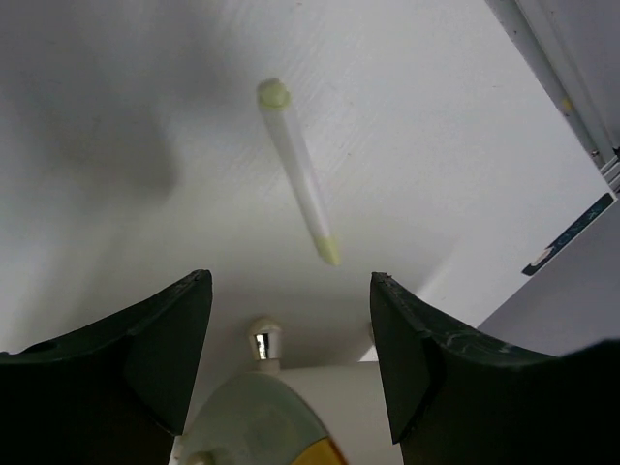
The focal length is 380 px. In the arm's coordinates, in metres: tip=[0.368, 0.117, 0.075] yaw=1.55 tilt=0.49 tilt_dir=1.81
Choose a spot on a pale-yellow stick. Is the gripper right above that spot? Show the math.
Pale-yellow stick: pixel (294, 170)
Spot straight below the gripper: (236, 193)
Offset right in the image ≈ 0.031 m
Offset up in the image ≈ 0.007 m
Image right, in the arm's axes = (cos(yaw), sin(yaw)) = (cos(1.55), sin(1.55)) = (0.021, 1.000)
Image up, in the arm's axes = (-sin(yaw), cos(yaw)) = (-1.000, 0.021)
Move = offset right × image right + offset up × image up = 0.031 × (0.021, 1.000) + 0.007 × (-1.000, 0.021) = (-0.006, 0.031) m
Goal = tip + move = (0.368, 0.117) + (-0.006, 0.031) = (0.362, 0.148) m
Distance to move = √((-0.006)² + 0.031²) = 0.032 m
Lined up (within 0.02 m)? 0.032 ≥ 0.02, so no
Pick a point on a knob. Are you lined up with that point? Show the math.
Knob: pixel (260, 341)
Spot straight below the gripper: (236, 193)
Offset right in the image ≈ -0.004 m
Offset up in the image ≈ -0.112 m
Image right, in the arm's axes = (cos(yaw), sin(yaw)) = (cos(1.55), sin(1.55)) = (0.021, 1.000)
Image up, in the arm's axes = (-sin(yaw), cos(yaw)) = (-1.000, 0.021)
Move = offset right × image right + offset up × image up = -0.004 × (0.021, 1.000) + (-0.112) × (-1.000, 0.021) = (0.112, -0.006) m
Goal = tip + move = (0.368, 0.117) + (0.112, -0.006) = (0.480, 0.111) m
Distance to move = √(0.112² + (-0.006)²) = 0.112 m
Lined up (within 0.02 m)? 0.112 ≥ 0.02, so no
